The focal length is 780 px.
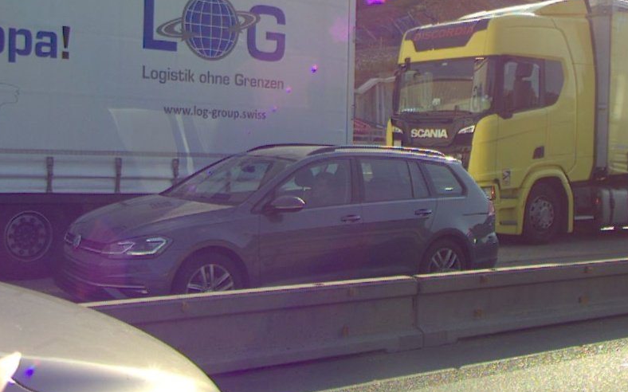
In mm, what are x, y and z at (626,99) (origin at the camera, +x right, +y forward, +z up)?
(5473, 14465, 1673)

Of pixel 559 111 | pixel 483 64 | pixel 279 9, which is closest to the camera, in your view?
pixel 279 9

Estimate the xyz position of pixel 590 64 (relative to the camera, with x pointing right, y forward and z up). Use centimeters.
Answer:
(474, 1402, 220)

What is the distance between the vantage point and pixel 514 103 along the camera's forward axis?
12647 mm

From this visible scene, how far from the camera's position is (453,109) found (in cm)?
1255

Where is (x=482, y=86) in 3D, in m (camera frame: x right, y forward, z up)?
(3.11, 14.98, 1.98)

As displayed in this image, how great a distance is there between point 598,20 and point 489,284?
28.7ft

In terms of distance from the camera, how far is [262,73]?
9581 millimetres

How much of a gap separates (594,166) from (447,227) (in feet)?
27.8

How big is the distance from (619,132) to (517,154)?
265cm

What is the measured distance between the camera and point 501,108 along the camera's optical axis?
12476mm

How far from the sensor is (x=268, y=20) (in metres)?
9.58

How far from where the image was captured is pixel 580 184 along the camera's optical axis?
14150 millimetres

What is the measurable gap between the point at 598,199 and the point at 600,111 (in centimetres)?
146

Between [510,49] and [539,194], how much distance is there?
239 centimetres

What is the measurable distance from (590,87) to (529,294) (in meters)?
7.94

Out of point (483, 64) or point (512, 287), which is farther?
point (483, 64)

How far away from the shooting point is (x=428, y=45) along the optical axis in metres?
13.3

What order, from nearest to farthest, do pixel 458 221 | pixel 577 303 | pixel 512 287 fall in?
pixel 512 287, pixel 577 303, pixel 458 221

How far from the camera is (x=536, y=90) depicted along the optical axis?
13.1 meters

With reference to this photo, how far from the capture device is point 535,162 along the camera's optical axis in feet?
43.2

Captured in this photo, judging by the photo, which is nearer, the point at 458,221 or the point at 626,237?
the point at 458,221

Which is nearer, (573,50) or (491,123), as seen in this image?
(491,123)
